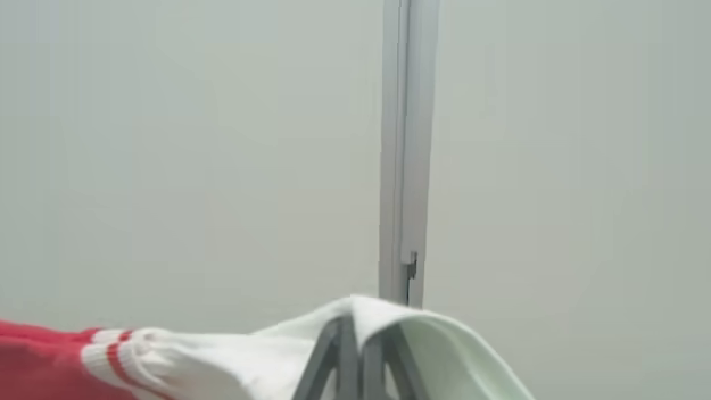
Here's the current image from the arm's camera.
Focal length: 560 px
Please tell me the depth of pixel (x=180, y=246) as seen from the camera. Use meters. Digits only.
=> 0.800
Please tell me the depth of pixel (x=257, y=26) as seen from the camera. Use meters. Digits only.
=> 0.737
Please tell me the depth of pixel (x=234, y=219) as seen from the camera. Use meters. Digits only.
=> 0.771
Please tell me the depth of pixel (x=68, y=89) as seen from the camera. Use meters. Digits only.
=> 0.830
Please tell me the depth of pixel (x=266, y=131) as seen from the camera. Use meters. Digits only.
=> 0.745
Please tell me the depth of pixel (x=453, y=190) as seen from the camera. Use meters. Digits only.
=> 0.671
